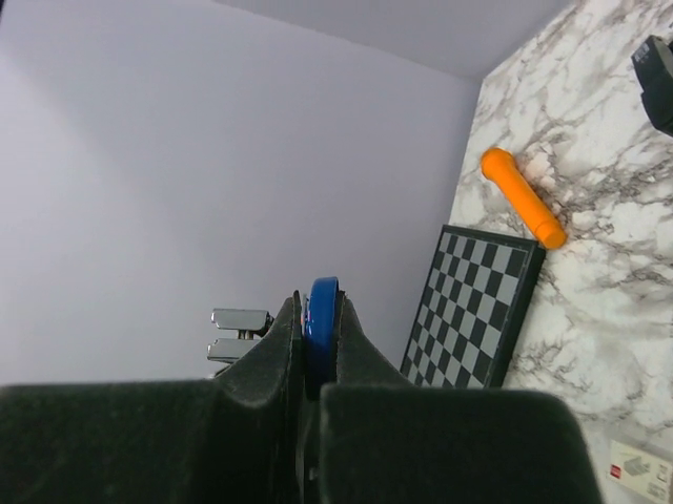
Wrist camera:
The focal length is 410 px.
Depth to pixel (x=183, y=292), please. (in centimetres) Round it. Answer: approximately 79 centimetres
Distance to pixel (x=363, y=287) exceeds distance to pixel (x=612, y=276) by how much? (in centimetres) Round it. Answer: approximately 44 centimetres
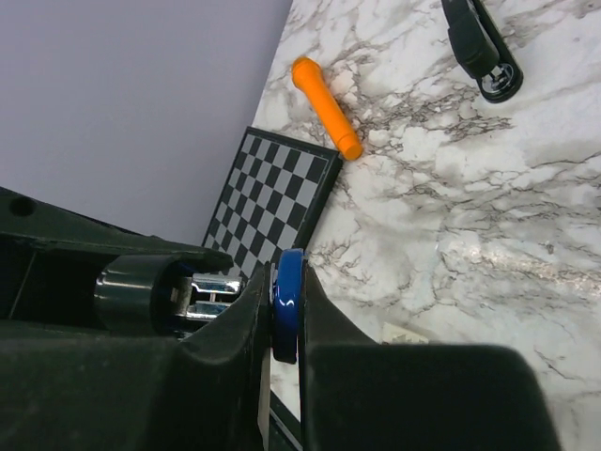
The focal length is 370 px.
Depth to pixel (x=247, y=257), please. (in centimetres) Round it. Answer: approximately 61 centimetres
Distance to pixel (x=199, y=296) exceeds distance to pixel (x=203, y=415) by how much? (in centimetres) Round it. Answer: approximately 7 centimetres
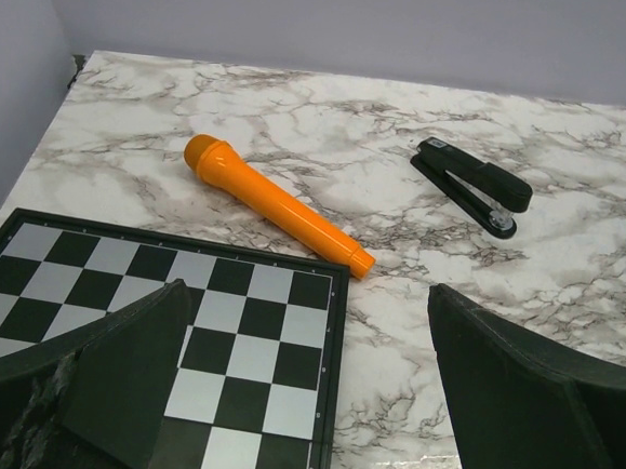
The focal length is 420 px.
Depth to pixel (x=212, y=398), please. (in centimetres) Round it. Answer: approximately 31 centimetres
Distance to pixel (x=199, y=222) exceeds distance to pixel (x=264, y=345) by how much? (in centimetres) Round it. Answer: approximately 10 centimetres
